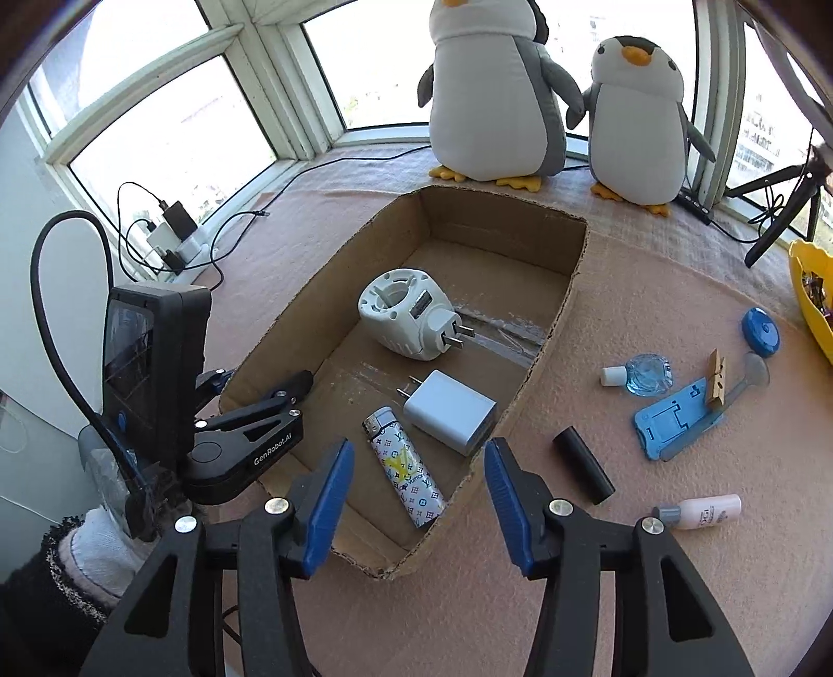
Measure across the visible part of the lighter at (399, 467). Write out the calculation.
Actual size ≈ 2.3 cm
Edge pixels: (386, 475), (419, 457)
Size in pixels = √((419 - 386)² + (475 - 457)²) = 38 px
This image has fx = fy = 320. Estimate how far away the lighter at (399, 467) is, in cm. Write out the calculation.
Distance from the camera = focal length × actual size / size in pixels = 320 × 2.3 / 38 = 19.4 cm
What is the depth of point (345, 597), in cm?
16.8
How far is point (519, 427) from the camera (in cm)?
20.3
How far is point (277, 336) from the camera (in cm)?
22.2
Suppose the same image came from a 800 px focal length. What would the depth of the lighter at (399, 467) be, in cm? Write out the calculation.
Distance from the camera = focal length × actual size / size in pixels = 800 × 2.3 / 38 = 48.4 cm
